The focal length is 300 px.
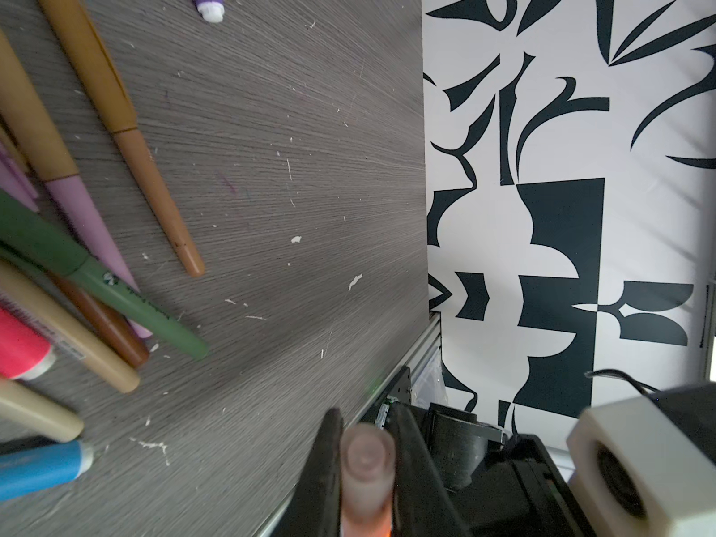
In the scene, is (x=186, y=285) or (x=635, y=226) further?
(x=635, y=226)

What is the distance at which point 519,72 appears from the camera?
0.523 m

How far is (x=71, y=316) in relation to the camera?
13.7 cm

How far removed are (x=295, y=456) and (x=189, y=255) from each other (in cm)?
20.3

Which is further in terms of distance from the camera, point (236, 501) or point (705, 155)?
point (705, 155)

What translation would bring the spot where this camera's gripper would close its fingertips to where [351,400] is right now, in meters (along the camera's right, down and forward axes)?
(-0.009, 0.101, 0.272)

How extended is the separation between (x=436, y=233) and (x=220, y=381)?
537 millimetres

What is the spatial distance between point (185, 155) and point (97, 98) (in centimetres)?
4.8

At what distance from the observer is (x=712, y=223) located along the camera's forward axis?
438 millimetres

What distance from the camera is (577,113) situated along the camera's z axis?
49.3 centimetres

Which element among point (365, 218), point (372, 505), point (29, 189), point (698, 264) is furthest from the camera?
point (698, 264)

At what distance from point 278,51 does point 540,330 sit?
61.5 centimetres

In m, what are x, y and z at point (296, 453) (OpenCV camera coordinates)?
(-0.056, 0.159, 0.284)

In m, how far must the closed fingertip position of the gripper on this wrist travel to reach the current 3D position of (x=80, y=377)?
0.143

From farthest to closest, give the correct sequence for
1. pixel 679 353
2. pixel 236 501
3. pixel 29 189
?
pixel 679 353 > pixel 236 501 > pixel 29 189

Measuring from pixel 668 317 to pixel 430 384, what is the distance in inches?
16.31

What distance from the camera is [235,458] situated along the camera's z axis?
22.7cm

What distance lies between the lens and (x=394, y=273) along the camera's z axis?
1.530 ft

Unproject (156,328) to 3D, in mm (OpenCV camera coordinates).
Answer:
(-103, 28, 158)

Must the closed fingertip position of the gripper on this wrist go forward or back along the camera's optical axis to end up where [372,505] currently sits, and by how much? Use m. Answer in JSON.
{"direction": "back", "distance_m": 0.033}

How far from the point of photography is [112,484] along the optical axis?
0.162 metres

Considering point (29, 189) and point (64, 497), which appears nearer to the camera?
point (29, 189)

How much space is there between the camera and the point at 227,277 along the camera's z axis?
0.697 feet

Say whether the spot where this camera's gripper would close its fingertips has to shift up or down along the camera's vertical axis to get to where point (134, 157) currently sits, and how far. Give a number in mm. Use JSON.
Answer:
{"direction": "up", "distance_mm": 100}

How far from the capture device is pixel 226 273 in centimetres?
21.2

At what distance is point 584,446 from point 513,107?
57.9cm

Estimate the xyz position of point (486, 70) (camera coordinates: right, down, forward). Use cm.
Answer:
(24.4, -35.1, 54.8)
